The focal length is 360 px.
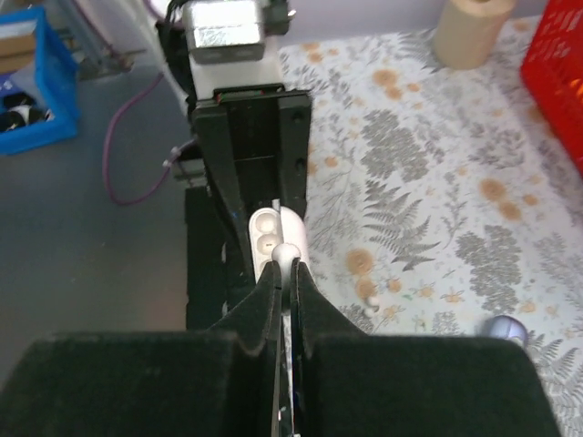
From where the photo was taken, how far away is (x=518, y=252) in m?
0.496

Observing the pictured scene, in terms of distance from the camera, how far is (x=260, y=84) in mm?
239

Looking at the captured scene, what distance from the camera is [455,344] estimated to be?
33 mm

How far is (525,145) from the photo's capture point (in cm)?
57.3

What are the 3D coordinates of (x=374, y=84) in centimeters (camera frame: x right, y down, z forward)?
(15.2, -25.3, 65.2)

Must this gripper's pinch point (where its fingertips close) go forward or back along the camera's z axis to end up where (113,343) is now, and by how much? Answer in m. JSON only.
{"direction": "back", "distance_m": 0.116}

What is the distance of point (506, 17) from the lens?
57.6cm

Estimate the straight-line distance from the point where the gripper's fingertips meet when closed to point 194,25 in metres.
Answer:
0.135

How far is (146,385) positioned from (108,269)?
1.846ft

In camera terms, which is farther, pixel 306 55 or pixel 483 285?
pixel 306 55

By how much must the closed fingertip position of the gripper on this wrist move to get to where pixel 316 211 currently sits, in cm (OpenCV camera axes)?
(3.9, -3.6, 39.6)

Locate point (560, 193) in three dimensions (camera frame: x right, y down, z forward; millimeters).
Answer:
(403, -44, 531)

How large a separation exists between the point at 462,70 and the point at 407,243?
0.370 m

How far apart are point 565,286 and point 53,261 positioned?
28.78 inches

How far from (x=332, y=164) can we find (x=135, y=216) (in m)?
0.325

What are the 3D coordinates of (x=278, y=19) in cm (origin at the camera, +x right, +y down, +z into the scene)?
(-0.7, -11.0, 19.3)

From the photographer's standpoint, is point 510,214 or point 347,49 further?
point 347,49

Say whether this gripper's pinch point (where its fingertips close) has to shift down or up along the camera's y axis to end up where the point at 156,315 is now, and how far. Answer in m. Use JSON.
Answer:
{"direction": "down", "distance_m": 0.110}

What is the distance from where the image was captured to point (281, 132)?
0.235m

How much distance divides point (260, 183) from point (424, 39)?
597 millimetres

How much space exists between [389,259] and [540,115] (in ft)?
1.241

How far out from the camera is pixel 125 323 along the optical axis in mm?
491

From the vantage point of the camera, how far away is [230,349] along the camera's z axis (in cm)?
3.6

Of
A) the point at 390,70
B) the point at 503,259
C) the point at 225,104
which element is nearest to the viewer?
the point at 225,104

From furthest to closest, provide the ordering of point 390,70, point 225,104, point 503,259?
point 390,70 → point 503,259 → point 225,104

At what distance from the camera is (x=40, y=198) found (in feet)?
1.938
